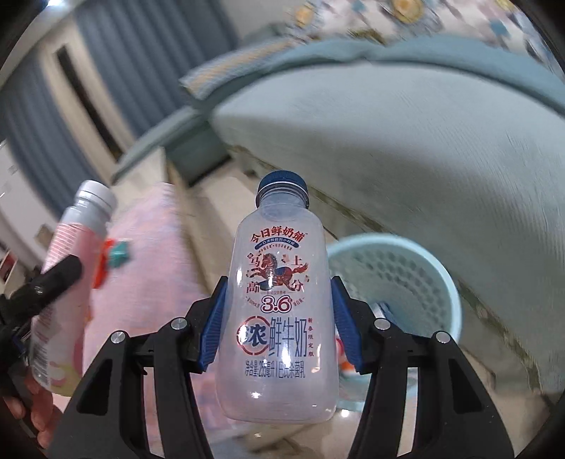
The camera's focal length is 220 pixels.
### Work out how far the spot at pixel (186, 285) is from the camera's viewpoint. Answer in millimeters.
215 mm.

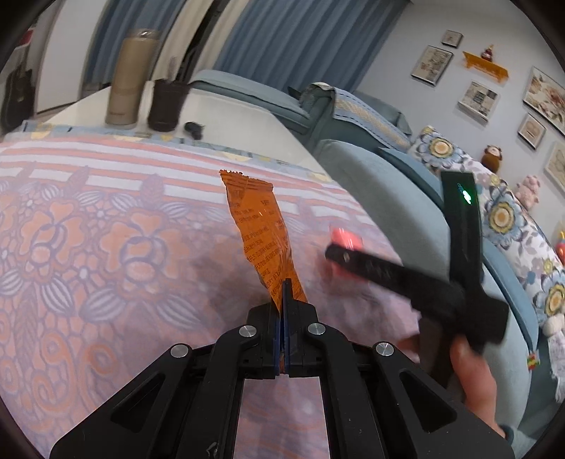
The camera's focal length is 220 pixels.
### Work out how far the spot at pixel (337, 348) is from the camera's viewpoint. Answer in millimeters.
68 mm.

